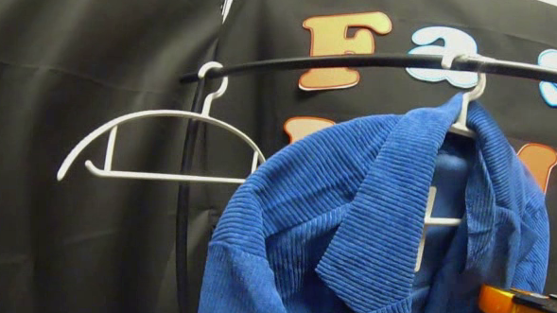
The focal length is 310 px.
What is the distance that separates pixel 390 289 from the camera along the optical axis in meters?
0.164

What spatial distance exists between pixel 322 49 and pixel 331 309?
917mm

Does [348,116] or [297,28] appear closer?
[348,116]

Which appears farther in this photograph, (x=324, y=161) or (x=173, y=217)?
(x=173, y=217)

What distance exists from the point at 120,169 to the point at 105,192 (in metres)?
0.077

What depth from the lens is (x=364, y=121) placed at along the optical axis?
0.220 m

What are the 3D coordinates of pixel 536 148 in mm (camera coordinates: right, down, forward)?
(732, -57, 644)

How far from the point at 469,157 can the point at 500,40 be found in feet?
2.800

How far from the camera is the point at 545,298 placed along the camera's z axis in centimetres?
14.1

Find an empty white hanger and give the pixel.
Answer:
(160, 147)

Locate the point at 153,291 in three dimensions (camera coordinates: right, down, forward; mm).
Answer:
(-412, 442, 796)

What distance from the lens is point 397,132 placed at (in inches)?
8.22

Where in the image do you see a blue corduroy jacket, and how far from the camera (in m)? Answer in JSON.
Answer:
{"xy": [358, 268], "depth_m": 0.175}

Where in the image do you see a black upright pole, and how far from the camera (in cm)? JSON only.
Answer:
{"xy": [183, 212], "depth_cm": 42.9}

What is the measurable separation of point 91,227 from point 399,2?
1.197 meters

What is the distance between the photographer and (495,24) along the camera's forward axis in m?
0.755

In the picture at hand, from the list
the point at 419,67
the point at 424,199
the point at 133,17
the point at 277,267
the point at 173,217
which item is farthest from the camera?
the point at 173,217

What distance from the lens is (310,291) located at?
0.657ft

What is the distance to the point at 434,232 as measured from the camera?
0.248 metres

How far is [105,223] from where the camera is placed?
667mm
